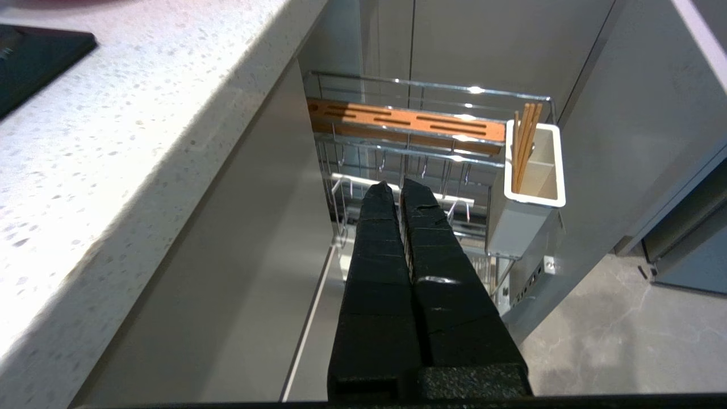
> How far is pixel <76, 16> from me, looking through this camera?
about 26 cm
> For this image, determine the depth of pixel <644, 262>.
about 100 cm
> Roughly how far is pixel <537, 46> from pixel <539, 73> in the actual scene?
about 5 cm
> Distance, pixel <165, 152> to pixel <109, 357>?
about 11 cm
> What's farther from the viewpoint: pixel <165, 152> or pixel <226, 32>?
pixel <226, 32>
